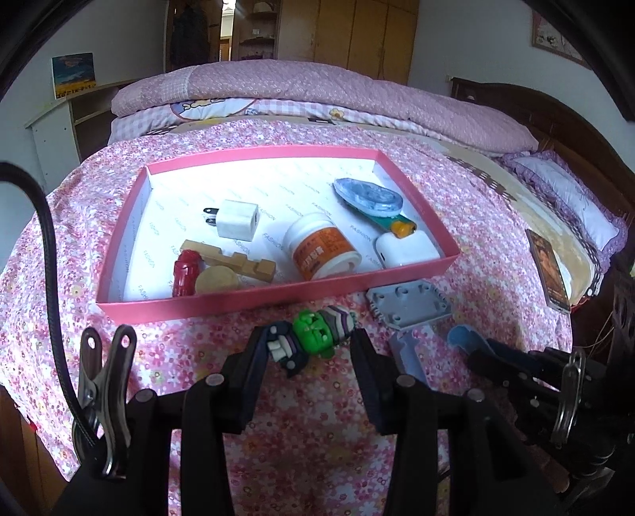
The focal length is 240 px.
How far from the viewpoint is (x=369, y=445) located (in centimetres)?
11.4

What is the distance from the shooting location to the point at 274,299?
15.4 centimetres

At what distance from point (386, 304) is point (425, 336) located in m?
0.042

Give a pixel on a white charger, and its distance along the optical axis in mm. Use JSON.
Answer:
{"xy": [237, 218], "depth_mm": 177}

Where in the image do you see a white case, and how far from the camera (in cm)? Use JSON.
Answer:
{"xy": [404, 248], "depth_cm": 18.7}

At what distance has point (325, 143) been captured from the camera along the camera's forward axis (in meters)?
0.409

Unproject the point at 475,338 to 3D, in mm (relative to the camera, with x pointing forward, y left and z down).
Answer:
(144, -125, 50)

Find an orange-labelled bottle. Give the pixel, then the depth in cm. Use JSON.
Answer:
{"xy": [321, 245], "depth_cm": 15.1}

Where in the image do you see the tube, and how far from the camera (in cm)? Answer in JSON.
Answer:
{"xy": [462, 337], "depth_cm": 15.0}

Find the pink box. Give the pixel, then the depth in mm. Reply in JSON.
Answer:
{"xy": [277, 295], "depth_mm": 151}

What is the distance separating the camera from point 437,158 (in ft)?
1.536

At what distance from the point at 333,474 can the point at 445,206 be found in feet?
1.056

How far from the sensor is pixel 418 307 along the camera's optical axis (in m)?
0.173

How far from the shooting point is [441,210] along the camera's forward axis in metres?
0.276

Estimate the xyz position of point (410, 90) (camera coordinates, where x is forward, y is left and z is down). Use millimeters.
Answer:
(710, -417, -729)

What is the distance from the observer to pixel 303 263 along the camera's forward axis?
0.515 ft

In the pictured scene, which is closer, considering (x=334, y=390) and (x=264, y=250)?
(x=334, y=390)

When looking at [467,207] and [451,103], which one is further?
[451,103]

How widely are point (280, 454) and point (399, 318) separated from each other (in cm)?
11.8

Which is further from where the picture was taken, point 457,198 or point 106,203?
point 457,198

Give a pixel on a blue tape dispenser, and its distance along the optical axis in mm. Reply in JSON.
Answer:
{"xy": [367, 196], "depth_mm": 204}

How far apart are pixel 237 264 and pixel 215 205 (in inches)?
3.38

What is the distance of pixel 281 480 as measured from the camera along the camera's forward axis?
9.9cm
